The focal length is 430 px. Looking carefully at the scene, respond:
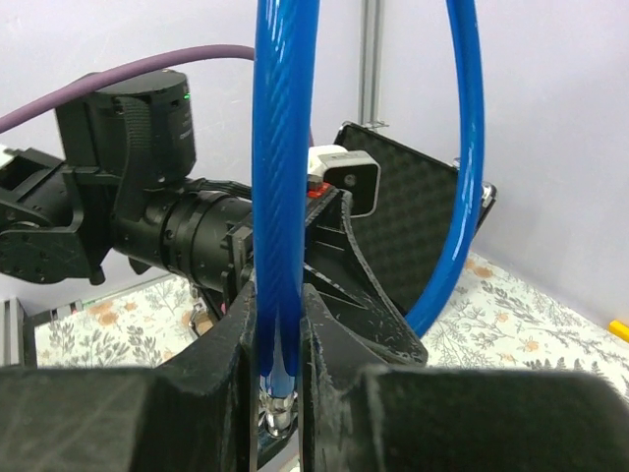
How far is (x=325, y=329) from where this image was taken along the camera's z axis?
0.10 metres

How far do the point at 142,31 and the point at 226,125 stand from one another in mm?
199

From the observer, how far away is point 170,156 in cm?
23.2

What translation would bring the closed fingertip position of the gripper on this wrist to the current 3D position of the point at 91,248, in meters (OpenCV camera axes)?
(-0.121, -0.013, 0.096)

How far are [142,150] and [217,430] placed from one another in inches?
7.88

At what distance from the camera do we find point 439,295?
7.99 inches

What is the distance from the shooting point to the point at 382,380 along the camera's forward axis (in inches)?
1.43

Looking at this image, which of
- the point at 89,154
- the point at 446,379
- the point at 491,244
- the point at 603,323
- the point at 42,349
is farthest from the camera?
the point at 491,244

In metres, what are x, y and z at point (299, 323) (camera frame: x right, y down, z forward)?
(-0.004, 0.023, 0.114)

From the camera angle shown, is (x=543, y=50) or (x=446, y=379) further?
(x=543, y=50)

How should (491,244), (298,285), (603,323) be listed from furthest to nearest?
(491,244)
(603,323)
(298,285)

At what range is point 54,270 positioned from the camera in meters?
0.24

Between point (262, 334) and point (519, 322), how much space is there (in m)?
0.61

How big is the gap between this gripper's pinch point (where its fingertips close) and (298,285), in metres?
0.04

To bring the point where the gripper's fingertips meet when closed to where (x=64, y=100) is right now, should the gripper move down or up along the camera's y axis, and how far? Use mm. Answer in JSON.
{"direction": "up", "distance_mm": 90}

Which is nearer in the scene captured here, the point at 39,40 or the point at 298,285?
the point at 298,285

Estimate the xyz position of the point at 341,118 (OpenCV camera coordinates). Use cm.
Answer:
(5.3, -23.9, 87.5)

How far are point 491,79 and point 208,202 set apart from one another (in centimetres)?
56.2

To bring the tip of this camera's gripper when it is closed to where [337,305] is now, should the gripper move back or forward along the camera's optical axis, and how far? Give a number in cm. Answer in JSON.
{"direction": "forward", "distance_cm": 5.1}

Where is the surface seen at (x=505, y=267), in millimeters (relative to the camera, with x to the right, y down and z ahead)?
(319, 54, 737)

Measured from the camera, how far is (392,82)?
824mm

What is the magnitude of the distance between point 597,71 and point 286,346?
1.939 ft

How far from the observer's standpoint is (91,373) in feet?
0.11

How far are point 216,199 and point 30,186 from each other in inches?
4.65

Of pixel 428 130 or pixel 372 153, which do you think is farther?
pixel 428 130

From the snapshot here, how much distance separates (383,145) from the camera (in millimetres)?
660

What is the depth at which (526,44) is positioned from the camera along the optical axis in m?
0.59
